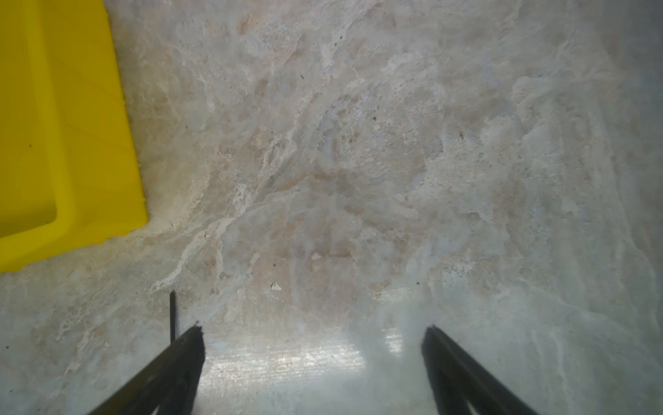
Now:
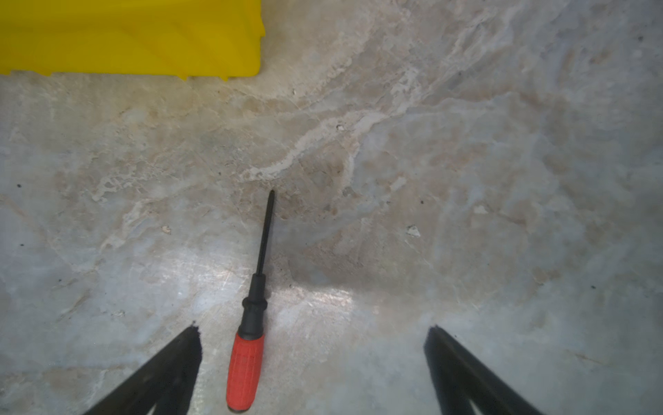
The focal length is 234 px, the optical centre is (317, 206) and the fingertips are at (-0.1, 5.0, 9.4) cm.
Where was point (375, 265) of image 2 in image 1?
[256, 321]
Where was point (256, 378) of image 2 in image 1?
out of view
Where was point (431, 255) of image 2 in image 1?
[293, 300]
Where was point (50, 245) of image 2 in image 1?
[30, 384]
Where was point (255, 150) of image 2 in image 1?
[156, 269]
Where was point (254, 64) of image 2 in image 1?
[143, 218]
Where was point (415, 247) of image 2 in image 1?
[280, 298]
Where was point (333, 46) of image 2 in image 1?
[190, 189]
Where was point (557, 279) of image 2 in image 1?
[389, 286]
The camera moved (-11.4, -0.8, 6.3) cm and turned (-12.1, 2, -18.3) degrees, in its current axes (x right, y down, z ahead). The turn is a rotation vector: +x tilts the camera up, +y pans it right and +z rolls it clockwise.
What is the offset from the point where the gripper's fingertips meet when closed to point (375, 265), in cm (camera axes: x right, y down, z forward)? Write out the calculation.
Same point in image 1: (256, 321)
Lens distortion: small
Corrected for the turn = (256, 321) rotated by (12.1, -2, 18.3) degrees = (228, 242)
Disparity in x = 228 - 375 = -147 px
Pixels from centre = 228 - 317 = -89 px
Depth = (focal length * move right - pixels from centre * move ahead) / disparity = (234 * (-11.4) - (-89) * 6.3) / (-147) = (-2667.6 - (-560.7)) / (-147) = -2106.9 / (-147) = 14.3 cm
Right of the camera ~ 3.6 cm
Down from the camera ~ 3.4 cm
Offset = (right, down, depth) - fingertips = (3.6, 3.4, 14.3) - (-0.1, 5.0, 9.4) = (3.7, -1.6, 4.9) cm
Would closing now pinch that exact spot? no
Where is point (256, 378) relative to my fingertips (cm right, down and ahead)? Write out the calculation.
Same point in image 1: out of view, so can't triangulate
Depth ~ 13.7 cm
Right of the camera ~ -3.6 cm
Down from the camera ~ 9.5 cm
Offset = (right, down, depth) - fingertips = (-3.6, 9.5, 13.7) - (-0.1, 5.0, 9.4) = (-3.5, 4.5, 4.3) cm
Would closing now pinch that exact spot? no
